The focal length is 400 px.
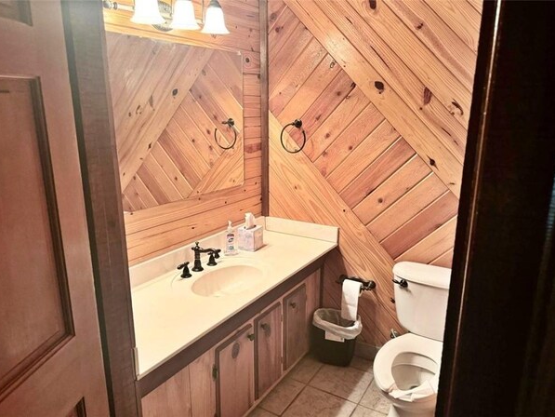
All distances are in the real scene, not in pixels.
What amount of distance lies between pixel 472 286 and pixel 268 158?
232cm

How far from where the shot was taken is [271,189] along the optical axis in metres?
2.75

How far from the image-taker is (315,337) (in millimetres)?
2562

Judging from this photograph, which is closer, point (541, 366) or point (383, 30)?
point (541, 366)

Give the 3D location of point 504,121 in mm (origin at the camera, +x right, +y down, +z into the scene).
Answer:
(226, -87, 402)

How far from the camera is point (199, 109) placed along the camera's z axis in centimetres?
221

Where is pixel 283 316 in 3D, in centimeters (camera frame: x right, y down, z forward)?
(3, 61, 223)

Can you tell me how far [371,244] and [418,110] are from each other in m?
0.82

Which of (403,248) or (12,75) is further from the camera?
(403,248)

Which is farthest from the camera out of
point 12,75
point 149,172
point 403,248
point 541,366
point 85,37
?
point 403,248

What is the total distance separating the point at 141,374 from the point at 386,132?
1.75 metres

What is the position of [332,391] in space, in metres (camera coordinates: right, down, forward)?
(0.32, 1.08, 2.36)

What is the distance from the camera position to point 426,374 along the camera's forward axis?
2.10 m

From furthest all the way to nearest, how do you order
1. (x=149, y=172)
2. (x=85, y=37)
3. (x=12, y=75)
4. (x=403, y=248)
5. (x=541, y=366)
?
(x=403, y=248) → (x=149, y=172) → (x=85, y=37) → (x=12, y=75) → (x=541, y=366)

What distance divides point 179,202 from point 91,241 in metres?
1.25

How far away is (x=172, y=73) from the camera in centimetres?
202

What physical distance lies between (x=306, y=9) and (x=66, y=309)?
217 centimetres

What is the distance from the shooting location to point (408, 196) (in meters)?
2.29

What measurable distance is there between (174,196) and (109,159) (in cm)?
117

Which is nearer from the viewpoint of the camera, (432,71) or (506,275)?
(506,275)

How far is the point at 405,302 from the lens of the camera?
2.19 meters

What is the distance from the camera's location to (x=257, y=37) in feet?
8.31

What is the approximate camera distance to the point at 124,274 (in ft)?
3.38
